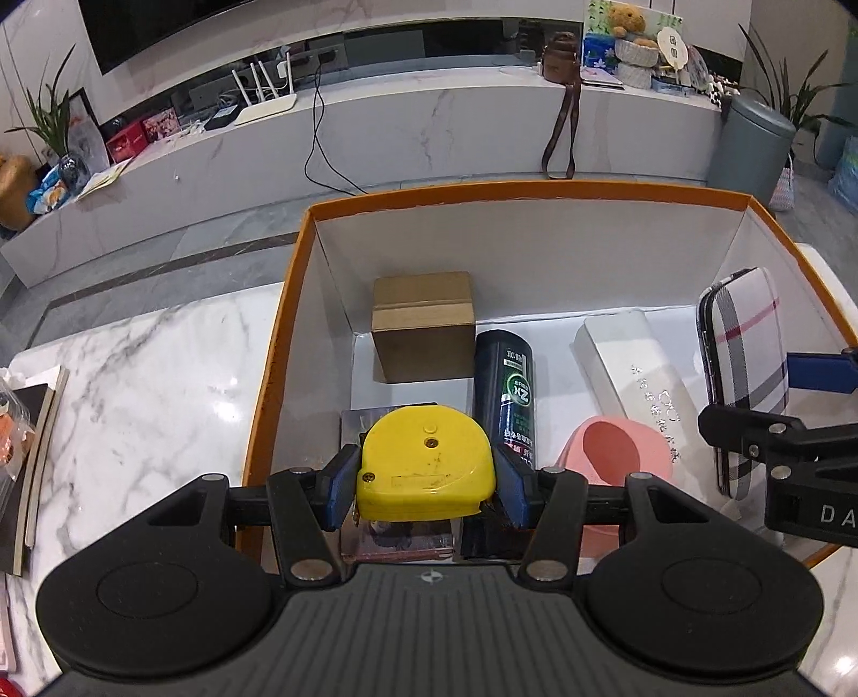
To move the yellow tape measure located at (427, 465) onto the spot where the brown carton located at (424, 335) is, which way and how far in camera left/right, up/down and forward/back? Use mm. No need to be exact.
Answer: Left by 2 mm; up by 50 mm; forward by 84 mm.
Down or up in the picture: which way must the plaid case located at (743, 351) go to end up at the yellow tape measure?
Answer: Down.
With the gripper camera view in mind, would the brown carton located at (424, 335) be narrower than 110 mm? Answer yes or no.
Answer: Yes.
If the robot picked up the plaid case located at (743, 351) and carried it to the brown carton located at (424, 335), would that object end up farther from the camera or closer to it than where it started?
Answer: Farther.
